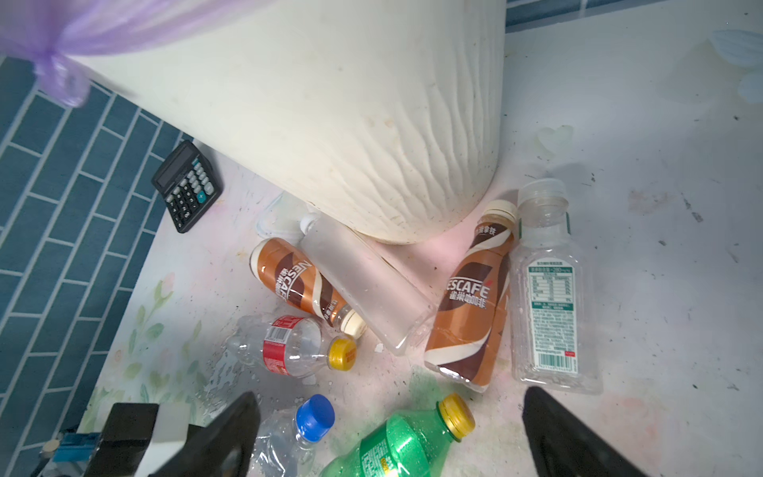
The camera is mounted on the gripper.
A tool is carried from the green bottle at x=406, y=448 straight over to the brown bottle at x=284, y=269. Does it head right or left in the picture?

left

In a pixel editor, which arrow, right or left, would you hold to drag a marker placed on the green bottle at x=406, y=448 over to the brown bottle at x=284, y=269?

left

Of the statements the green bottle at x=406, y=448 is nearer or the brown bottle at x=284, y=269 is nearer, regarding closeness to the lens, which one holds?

the green bottle is nearer

